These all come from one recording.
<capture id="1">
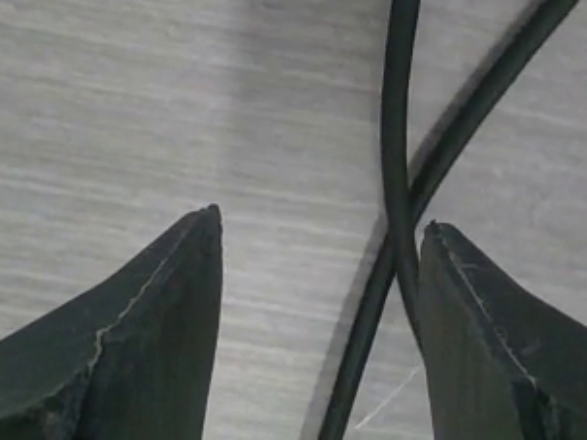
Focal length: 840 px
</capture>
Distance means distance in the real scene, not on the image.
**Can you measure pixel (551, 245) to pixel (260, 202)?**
About 7.8 cm

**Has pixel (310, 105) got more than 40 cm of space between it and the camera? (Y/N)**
N

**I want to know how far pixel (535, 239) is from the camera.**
About 22.1 cm

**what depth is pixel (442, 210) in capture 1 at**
About 21.8 cm

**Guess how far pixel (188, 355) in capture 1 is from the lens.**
About 11.8 cm

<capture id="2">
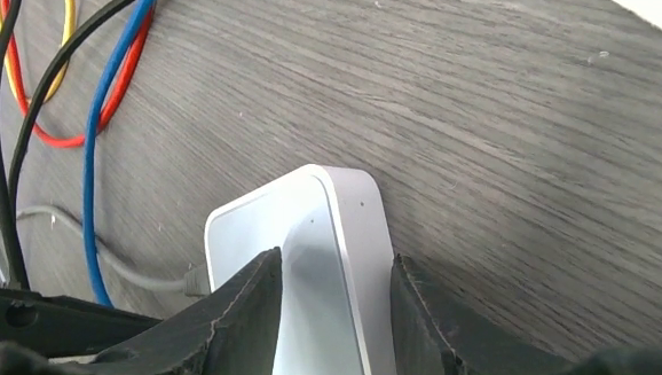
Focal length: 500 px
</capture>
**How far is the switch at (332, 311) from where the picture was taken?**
About 14.1 cm

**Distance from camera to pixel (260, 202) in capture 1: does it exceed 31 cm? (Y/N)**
N

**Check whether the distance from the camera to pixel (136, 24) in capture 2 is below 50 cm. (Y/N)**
Y

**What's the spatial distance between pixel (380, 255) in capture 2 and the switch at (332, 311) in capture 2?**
About 2.2 cm

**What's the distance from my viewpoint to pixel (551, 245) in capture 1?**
About 22.1 cm

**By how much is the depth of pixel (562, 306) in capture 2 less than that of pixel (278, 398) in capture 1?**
12.1 cm

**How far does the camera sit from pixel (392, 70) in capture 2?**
About 15.9 cm

